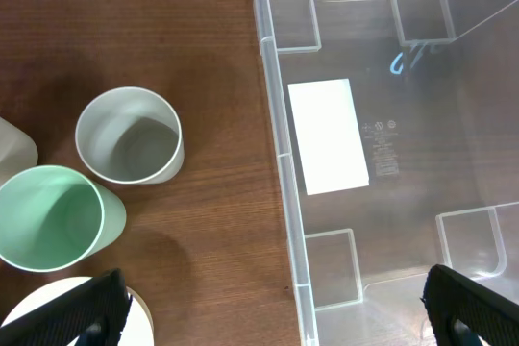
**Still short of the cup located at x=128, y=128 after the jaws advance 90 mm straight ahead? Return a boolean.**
True

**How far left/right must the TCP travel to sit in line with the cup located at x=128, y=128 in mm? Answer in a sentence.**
Centering the tool tip on the cup located at x=128, y=128 calls for a sideways translation of 144 mm left.

